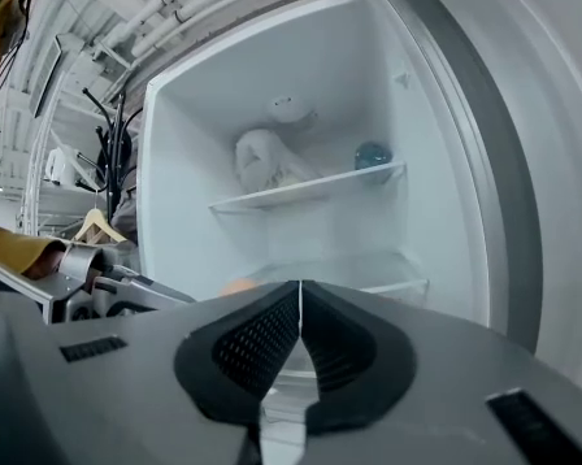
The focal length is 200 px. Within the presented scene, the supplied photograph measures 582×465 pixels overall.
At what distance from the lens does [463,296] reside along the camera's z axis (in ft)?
0.570

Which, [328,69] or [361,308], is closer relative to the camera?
[361,308]

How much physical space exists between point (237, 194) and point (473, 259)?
516mm

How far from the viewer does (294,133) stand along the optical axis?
20.43 inches

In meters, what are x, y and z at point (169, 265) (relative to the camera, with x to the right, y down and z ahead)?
(-0.208, 0.063, 0.317)

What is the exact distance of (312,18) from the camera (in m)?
0.178

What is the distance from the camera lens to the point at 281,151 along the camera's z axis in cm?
48.3

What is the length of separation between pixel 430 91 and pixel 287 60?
251 mm

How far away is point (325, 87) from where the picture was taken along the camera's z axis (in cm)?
33.6

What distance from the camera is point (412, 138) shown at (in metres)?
0.223

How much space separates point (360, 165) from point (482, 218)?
293mm

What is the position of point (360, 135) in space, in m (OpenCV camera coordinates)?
(0.218, -0.296, 0.537)

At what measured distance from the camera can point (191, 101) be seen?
328 mm

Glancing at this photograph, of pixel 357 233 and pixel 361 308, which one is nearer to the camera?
pixel 361 308

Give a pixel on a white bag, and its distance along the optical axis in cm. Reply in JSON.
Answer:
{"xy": [265, 159], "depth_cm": 46.9}

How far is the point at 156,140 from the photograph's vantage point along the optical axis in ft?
0.970

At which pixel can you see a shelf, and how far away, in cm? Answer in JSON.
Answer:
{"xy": [307, 187], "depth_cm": 35.2}

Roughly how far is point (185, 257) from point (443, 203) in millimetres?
414

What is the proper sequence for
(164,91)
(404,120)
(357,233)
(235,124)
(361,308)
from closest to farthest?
(361,308)
(404,120)
(164,91)
(235,124)
(357,233)
